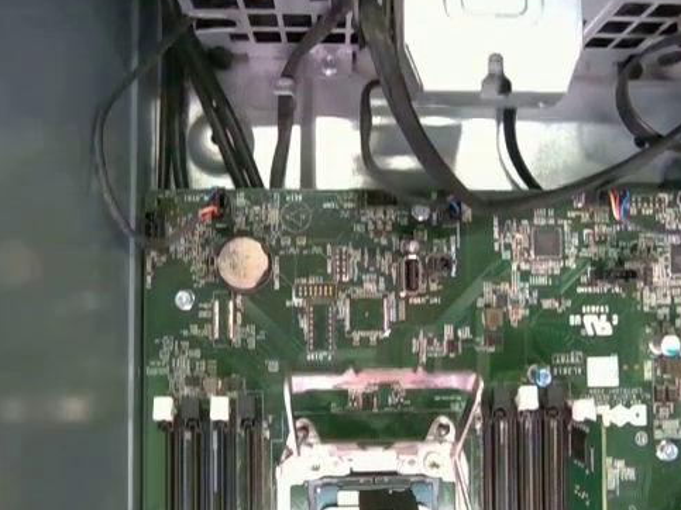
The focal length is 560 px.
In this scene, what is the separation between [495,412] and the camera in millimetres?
207

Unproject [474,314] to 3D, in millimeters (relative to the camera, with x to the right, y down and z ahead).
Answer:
(54, 24, 224)

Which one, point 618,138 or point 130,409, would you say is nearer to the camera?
point 130,409

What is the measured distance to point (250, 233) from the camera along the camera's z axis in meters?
0.226

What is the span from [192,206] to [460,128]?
118 millimetres

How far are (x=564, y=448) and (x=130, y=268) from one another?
0.599 feet

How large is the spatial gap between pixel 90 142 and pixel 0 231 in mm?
59

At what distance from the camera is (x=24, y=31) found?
0.146m

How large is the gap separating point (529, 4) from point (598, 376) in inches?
5.81

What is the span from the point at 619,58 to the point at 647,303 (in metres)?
0.109

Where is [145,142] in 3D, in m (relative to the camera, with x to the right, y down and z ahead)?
(-0.080, -0.046, 0.233)

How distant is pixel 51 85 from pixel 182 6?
0.231 ft

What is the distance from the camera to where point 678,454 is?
0.220 m

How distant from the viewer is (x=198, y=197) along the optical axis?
0.746ft

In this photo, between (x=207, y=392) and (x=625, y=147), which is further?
(x=625, y=147)

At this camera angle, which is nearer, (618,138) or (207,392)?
(207,392)

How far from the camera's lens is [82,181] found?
0.177 m

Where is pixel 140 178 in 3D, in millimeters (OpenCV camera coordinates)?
(-79, -30, 226)

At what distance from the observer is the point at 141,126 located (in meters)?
0.230

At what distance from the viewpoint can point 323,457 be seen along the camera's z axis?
212 millimetres

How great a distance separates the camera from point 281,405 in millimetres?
220
